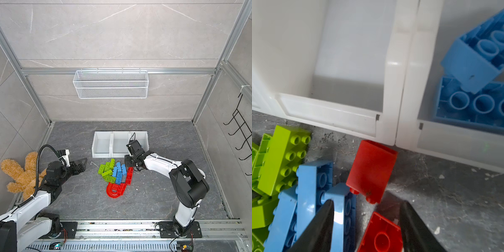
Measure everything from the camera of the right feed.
(1) How far apart are the fingertips and the chunky red studded plastic brick located at column 372, row 174? [cm]
Solution: The Euclidean distance from the gripper fingertips to the chunky red studded plastic brick located at column 372, row 174 is 2.4 cm.
